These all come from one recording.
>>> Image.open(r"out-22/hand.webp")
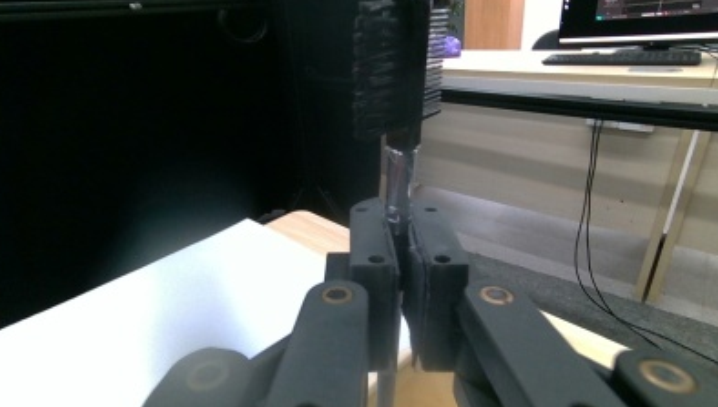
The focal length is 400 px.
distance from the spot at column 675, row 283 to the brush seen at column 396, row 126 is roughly 158 centimetres
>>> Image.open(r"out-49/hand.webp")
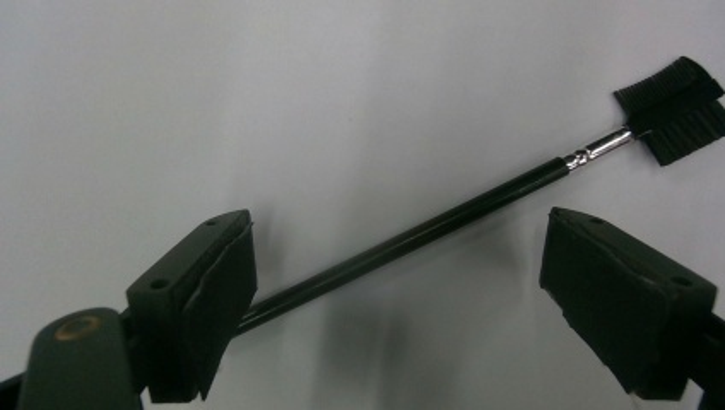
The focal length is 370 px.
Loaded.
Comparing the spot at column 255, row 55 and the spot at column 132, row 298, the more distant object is the spot at column 255, row 55.
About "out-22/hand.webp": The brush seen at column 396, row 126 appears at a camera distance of 9 centimetres.
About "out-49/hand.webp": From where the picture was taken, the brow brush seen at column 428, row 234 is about 10 centimetres away.
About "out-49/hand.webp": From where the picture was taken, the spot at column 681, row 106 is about 10 centimetres away.
